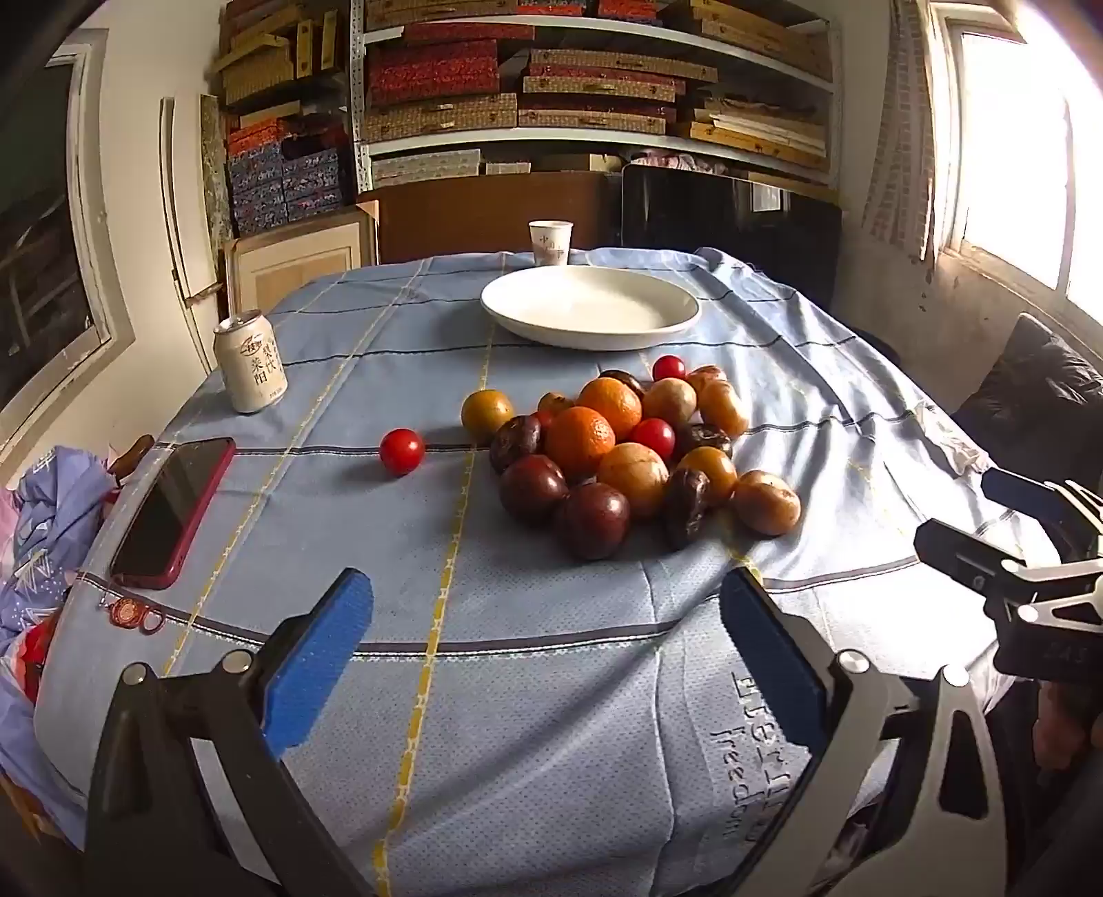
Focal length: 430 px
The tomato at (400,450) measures 3.1 centimetres across.
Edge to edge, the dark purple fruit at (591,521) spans 3.5 centimetres.
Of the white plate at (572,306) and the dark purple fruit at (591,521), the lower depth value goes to the dark purple fruit.
